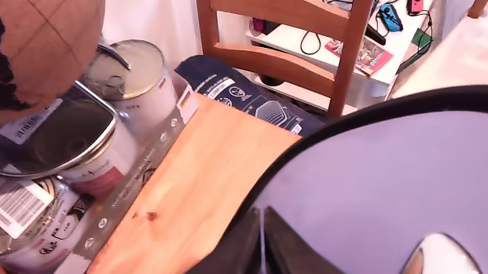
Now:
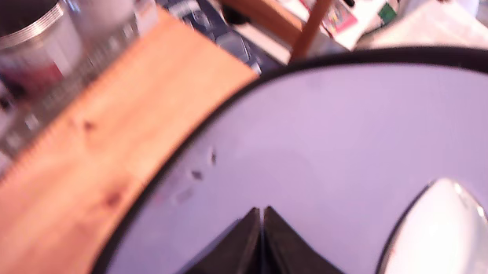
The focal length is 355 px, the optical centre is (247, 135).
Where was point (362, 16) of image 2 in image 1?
[396, 50]
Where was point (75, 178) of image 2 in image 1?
[146, 269]
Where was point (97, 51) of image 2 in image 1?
[150, 147]
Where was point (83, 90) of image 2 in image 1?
[143, 184]
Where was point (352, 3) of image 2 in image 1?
[383, 40]
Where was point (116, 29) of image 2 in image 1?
[164, 124]
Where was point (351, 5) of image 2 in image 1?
[382, 42]
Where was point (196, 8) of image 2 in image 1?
[232, 85]
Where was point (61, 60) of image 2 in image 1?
[120, 162]
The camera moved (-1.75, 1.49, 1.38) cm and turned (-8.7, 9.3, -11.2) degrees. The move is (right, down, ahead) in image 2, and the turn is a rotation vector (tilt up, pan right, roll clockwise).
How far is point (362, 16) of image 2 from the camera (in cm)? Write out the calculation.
In image 1: (396, 50)
Lens distortion: small
With the camera's turn undone = (396, 50) rotated by (8.7, -9.3, 11.2) degrees = (355, 23)
Parallax in x = 355 - 362 = -7 px, too small to triangulate
Depth by eye: about 113.7 cm
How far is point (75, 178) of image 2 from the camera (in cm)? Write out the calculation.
In image 1: (146, 269)
Lens distortion: small
With the camera's turn undone = (146, 269) rotated by (8.7, -9.3, 11.2) degrees = (66, 189)
Parallax in y = 189 - 178 = 11 px
Pixels from centre = 189 - 135 = 54 px
Depth = (focal length * move down - pixels from centre * move ahead) / parallax = (355 * 1.49 - 54 * 1.38) / 11 = (528.95 - 74.52) / 11 = 454.43 / 11 = 41.3 cm
